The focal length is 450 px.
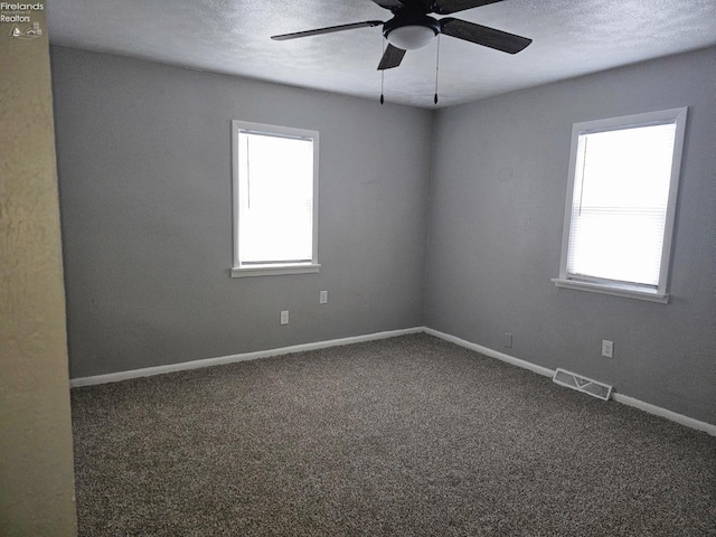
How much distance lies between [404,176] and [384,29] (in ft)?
8.99

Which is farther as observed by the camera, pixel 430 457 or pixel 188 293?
pixel 188 293

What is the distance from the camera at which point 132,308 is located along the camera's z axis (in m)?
3.44

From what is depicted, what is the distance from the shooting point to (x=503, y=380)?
144 inches

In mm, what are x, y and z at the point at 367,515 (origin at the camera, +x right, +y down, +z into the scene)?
(42, 1099, 1990)

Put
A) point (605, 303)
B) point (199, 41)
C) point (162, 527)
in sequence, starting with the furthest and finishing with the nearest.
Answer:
1. point (605, 303)
2. point (199, 41)
3. point (162, 527)

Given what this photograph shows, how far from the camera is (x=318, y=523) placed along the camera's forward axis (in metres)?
1.93

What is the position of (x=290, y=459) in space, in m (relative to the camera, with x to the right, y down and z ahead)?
(-0.37, 1.03, 2.42)

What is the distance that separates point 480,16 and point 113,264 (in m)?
2.97

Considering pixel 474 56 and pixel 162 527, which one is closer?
pixel 162 527

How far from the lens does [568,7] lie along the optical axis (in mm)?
2252

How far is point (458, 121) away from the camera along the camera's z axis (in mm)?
4512

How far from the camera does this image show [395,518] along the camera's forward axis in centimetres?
197

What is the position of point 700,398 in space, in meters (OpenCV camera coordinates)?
(2.21, 0.84, 2.87)

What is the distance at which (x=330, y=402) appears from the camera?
3156 mm

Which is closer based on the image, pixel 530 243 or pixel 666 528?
pixel 666 528

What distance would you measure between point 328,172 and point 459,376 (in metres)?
2.18

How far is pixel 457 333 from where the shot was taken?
465 cm

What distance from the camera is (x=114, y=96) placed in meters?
3.21

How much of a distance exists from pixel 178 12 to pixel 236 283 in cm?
209

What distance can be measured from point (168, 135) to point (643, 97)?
345 centimetres

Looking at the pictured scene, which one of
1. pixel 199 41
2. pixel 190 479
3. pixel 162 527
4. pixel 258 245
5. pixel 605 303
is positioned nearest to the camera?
pixel 162 527

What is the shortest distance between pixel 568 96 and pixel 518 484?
290cm
